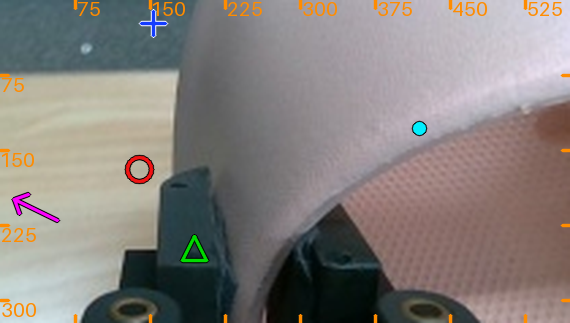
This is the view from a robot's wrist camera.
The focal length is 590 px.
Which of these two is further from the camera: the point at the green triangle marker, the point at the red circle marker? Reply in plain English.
Of the point at the green triangle marker and the point at the red circle marker, the more distant from the viewpoint is the point at the red circle marker.

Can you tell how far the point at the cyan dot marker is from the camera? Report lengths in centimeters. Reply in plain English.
The depth of the point at the cyan dot marker is 7.9 centimeters.

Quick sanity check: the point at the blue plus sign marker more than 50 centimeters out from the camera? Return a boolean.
True

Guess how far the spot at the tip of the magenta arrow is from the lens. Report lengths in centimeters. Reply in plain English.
The depth at the spot at the tip of the magenta arrow is 29.2 centimeters.

